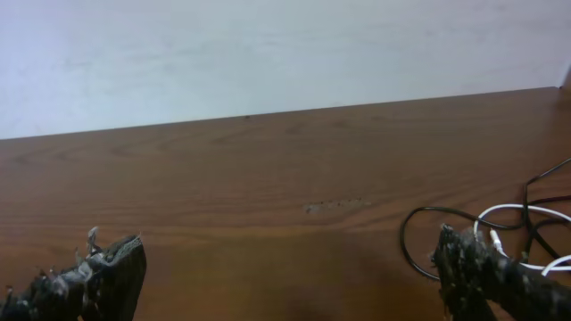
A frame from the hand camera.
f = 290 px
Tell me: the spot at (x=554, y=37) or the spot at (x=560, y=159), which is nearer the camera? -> Of the spot at (x=554, y=37) and the spot at (x=560, y=159), the one in front from the camera's view is the spot at (x=560, y=159).
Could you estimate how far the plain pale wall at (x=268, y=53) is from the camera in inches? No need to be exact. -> Along the camera's viewing axis, the plain pale wall at (x=268, y=53) is 22 inches out.
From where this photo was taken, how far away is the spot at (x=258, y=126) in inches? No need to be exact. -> Relative to the camera, the spot at (x=258, y=126) sits at a depth of 22 inches.
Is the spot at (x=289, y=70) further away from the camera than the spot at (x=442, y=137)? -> yes
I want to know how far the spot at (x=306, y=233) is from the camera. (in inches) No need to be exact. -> Looking through the camera, the spot at (x=306, y=233) is about 13 inches away.
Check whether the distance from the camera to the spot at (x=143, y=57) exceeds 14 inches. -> yes
